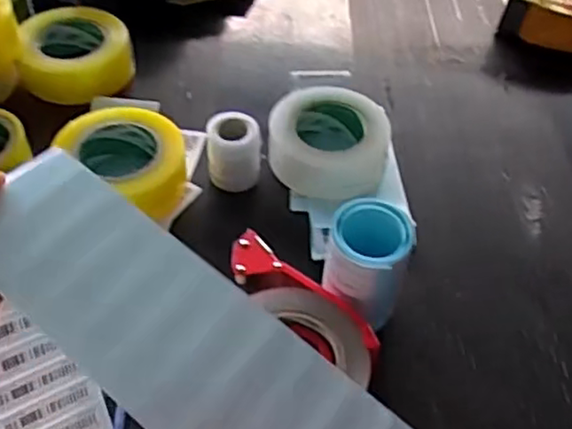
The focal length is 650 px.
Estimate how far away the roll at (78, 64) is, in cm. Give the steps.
Edges: (18, 59), (135, 59)
Real size ≈ 13.6 cm
Size in pixels = 135 − 18 = 117 px
Distance = focal length × real size ÷ size in pixels = 650 × 13.6 ÷ 117 = 75.6 cm
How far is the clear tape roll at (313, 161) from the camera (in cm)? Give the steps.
Edges: (267, 143), (390, 143)
Real size ≈ 12.8 cm
Size in pixels = 390 − 267 = 123 px
Distance = focal length × real size ÷ size in pixels = 650 × 12.8 ÷ 123 = 67.6 cm
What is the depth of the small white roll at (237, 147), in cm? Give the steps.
Edges: (234, 111), (234, 192)
Real size ≈ 8.3 cm
Size in pixels = 192 − 111 = 81 px
Distance = focal length × real size ÷ size in pixels = 650 × 8.3 ÷ 81 = 66.6 cm
